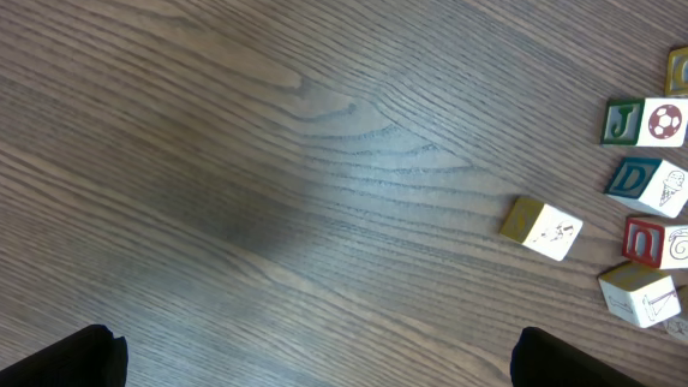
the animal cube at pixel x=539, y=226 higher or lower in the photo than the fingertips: higher
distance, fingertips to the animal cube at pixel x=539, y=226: 218 mm
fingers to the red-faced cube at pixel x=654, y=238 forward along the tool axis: 159 mm
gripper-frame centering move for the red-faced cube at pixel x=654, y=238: 240 mm right / 61 mm down
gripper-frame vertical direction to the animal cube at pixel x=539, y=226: down
